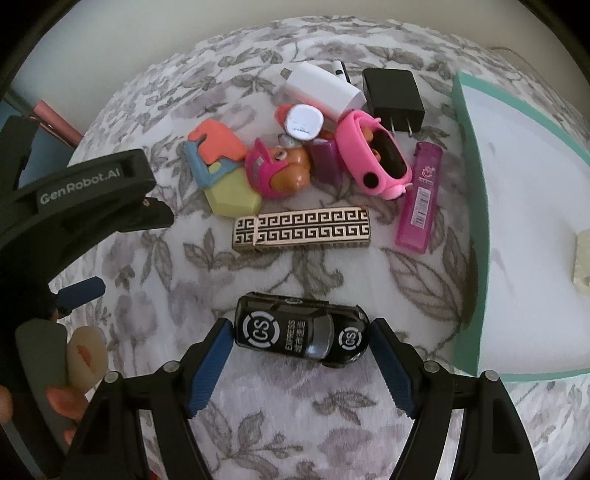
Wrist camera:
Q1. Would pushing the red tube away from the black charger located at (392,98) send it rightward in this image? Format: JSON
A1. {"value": "no"}

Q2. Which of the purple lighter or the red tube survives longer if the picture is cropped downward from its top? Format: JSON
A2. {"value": "the purple lighter"}

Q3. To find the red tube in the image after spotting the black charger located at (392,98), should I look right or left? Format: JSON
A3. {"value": "left"}

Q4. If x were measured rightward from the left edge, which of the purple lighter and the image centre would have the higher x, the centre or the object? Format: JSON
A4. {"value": "the object"}

